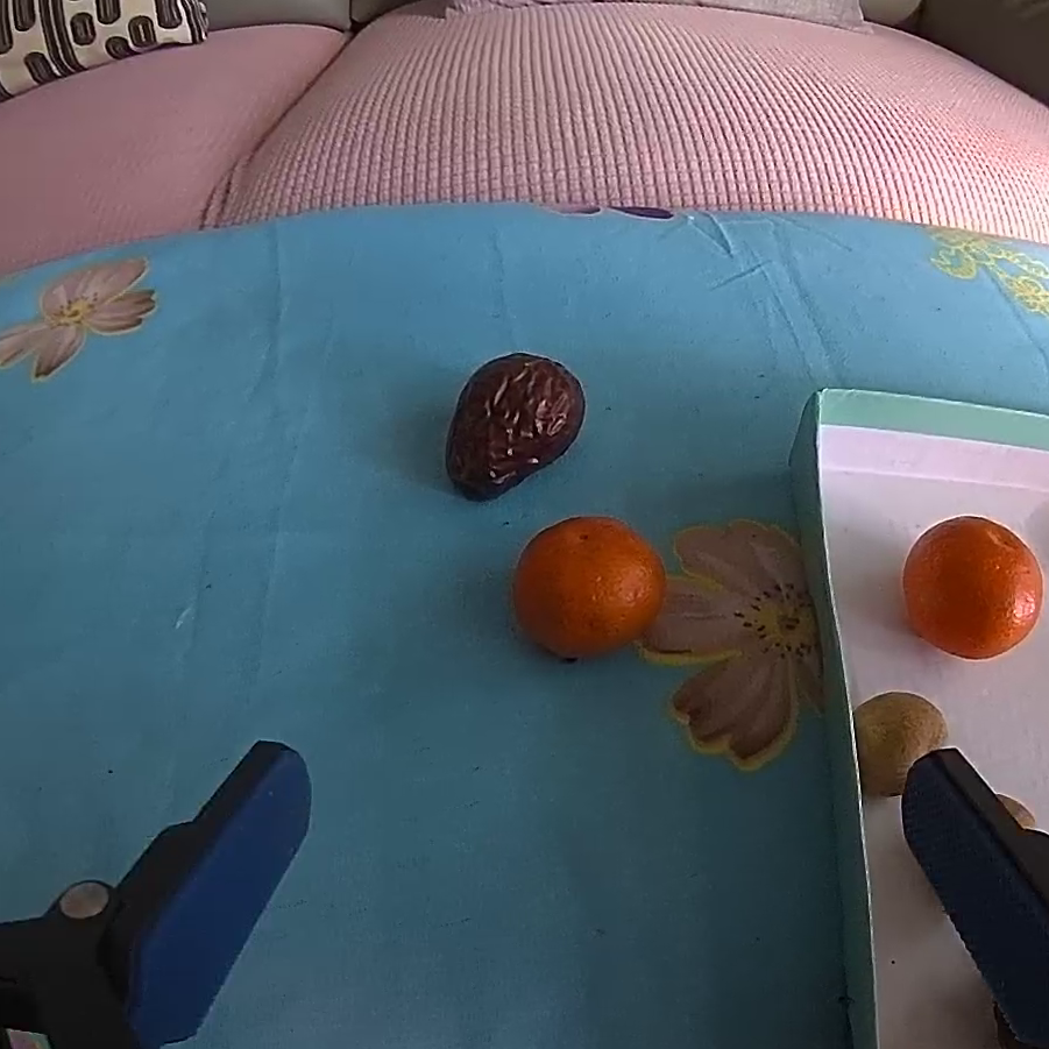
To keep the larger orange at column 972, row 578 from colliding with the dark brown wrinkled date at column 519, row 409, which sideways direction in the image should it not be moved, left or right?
Left.

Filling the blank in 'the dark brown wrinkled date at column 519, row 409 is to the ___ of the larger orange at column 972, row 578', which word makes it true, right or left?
Left.

